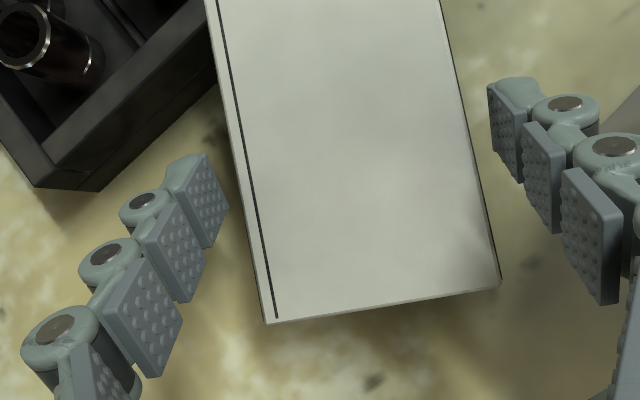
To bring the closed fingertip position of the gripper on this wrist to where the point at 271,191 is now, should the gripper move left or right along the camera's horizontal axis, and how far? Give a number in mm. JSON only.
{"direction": "left", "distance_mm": 23}

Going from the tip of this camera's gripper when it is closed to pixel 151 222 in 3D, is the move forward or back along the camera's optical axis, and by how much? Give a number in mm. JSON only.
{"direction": "back", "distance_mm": 21}

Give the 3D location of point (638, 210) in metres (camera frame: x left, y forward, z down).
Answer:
(-0.054, 0.083, 0.002)

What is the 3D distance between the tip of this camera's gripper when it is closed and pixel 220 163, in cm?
8.5

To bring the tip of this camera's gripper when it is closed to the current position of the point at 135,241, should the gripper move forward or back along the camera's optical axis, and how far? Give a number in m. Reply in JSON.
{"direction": "back", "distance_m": 0.027}

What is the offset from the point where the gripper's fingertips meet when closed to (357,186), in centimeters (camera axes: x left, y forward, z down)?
(-0.3, -0.5, 0.6)

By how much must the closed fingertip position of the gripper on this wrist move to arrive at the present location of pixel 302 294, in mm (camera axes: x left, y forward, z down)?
(14, -3, 38)

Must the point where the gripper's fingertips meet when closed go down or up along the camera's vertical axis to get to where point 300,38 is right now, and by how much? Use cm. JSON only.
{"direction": "up", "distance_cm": 3.9}

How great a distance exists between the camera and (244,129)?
0.15 metres

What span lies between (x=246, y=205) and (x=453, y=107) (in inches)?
2.66

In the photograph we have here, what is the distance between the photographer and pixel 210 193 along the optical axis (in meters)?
0.16

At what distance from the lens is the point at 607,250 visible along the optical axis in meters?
0.09

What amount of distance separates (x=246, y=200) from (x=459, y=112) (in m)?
0.07

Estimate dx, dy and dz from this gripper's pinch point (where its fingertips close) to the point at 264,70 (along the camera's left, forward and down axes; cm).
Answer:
(2.6, 0.1, -3.0)

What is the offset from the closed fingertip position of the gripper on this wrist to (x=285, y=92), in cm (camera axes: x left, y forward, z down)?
(1.9, 0.0, -2.3)

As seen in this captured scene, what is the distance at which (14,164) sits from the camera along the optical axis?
0.771 ft

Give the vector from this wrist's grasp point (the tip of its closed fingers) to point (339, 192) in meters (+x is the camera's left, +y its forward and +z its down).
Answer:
(0.003, -0.004, 0.008)

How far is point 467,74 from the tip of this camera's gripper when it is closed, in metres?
0.08

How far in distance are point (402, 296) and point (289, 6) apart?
93mm

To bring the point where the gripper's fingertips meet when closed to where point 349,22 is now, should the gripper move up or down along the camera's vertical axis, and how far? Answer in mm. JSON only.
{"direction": "up", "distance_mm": 43}
